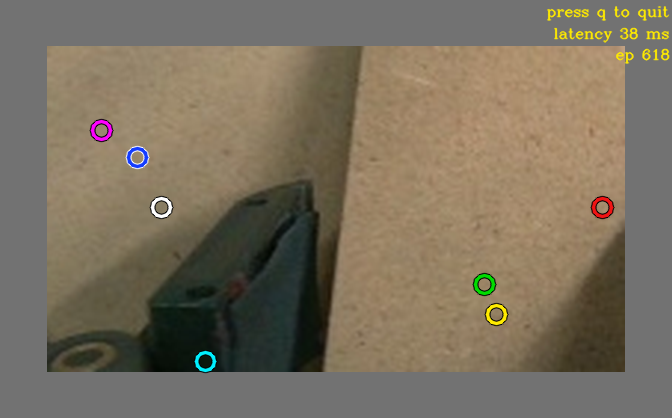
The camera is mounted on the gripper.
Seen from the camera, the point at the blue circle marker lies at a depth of 10.6 cm.
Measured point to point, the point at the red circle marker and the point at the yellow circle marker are 2.3 cm apart.
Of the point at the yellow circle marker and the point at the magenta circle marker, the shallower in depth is the point at the yellow circle marker.
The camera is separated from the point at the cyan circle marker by 7.0 cm.
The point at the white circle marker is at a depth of 10.5 cm.
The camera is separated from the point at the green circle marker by 8.5 cm.
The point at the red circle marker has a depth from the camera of 8.9 cm.
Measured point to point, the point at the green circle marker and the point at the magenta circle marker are 6.4 cm apart.
